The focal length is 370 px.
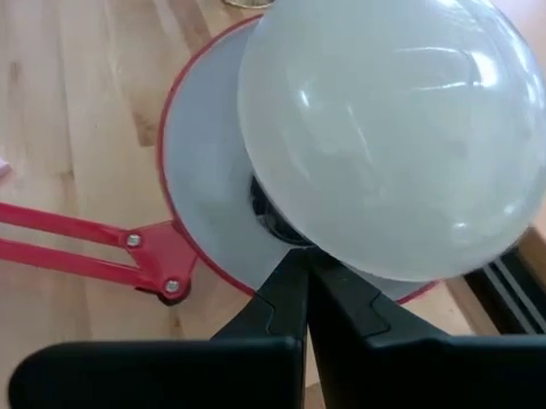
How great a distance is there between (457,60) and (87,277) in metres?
0.215

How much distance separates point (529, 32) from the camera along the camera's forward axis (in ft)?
1.757

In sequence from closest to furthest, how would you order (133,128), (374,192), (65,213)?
1. (374,192)
2. (65,213)
3. (133,128)

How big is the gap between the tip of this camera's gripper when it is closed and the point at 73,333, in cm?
15.9

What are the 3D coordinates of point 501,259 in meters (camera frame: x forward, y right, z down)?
(0.282, 0.177, 0.043)

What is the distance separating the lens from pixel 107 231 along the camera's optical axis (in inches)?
8.64

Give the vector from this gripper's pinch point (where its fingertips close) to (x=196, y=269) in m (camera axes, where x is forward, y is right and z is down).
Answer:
(0.126, -0.061, 0.022)

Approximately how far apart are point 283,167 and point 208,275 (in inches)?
6.08

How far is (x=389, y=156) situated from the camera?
9.3cm

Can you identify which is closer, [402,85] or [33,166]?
[402,85]

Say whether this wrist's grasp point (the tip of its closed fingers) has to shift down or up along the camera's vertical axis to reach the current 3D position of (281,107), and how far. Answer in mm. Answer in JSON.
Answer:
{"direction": "up", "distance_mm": 44}

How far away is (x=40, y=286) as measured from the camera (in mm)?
211

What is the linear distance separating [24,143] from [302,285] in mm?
267

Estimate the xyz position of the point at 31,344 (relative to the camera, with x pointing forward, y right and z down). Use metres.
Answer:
(0.193, -0.126, 0.073)

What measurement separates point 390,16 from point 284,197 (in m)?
0.058

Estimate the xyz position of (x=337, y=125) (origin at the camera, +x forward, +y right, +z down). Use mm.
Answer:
(93, 16, -20)

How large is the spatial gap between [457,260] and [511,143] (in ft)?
0.115

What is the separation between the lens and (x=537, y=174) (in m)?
0.099

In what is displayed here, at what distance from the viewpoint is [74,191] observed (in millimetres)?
250

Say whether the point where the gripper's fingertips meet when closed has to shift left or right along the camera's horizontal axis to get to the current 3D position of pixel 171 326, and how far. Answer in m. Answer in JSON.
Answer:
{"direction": "left", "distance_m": 0.071}

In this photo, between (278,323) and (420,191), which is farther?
(420,191)

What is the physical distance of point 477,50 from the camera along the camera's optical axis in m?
0.100

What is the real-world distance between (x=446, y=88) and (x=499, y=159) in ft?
0.079

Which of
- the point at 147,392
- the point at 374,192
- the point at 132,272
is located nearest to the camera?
the point at 147,392

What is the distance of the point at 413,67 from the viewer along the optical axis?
96 millimetres

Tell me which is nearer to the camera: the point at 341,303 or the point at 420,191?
the point at 341,303

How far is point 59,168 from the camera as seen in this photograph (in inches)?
10.20
